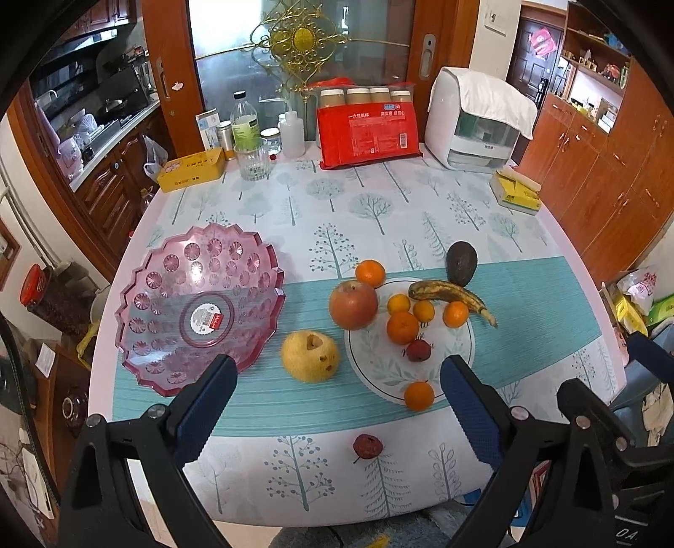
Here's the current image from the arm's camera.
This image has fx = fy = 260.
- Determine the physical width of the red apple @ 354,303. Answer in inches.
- Roughly 2.6 inches.
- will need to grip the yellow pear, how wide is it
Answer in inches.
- Roughly 2.8 inches.
